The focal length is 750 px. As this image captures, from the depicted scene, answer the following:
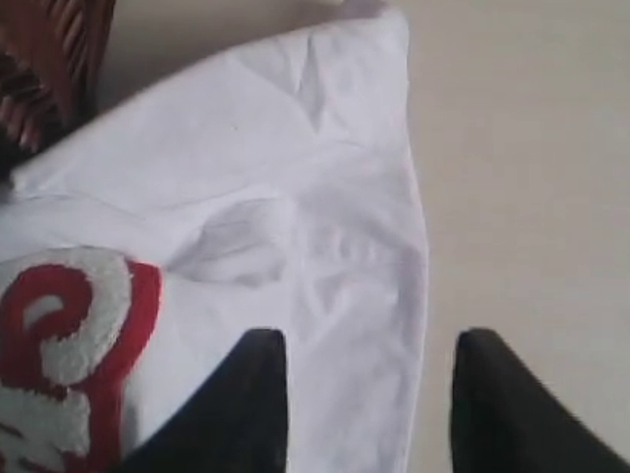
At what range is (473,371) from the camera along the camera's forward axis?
10.2cm

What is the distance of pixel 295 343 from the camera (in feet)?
1.178

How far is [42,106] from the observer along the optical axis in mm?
300

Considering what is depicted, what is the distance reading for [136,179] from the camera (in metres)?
0.338

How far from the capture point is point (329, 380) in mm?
361

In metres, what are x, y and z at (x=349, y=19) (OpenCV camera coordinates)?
(0.018, -0.114, 0.388)

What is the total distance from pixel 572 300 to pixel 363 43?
6.73 inches

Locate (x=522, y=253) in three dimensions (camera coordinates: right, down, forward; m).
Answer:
(0.106, 0.009, 0.382)

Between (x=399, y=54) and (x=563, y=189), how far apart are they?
0.367ft

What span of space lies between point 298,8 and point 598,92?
6.67 inches

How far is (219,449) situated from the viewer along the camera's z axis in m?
0.084

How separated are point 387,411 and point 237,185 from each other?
128 millimetres

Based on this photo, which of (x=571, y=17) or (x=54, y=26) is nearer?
(x=54, y=26)

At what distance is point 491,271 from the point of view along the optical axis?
1.242ft

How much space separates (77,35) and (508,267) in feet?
0.756

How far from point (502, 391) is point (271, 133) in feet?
0.948

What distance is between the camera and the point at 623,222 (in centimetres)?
39.0

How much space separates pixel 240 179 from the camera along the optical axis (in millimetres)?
363

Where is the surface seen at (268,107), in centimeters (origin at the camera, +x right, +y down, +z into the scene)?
(-2.3, -6.4, 37.4)
